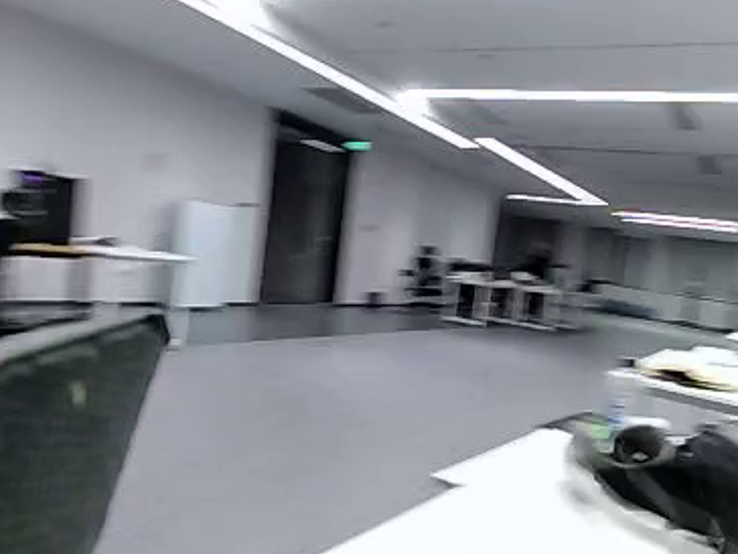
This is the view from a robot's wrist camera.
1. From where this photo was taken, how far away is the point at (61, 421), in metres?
Approx. 0.067 m
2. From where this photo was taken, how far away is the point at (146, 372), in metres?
Approx. 0.087 m
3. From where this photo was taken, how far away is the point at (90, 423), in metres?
Approx. 0.072 m
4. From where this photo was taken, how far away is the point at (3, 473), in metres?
Approx. 0.059 m
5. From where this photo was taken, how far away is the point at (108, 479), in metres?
Approx. 0.079 m
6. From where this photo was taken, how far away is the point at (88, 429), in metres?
Approx. 0.072 m
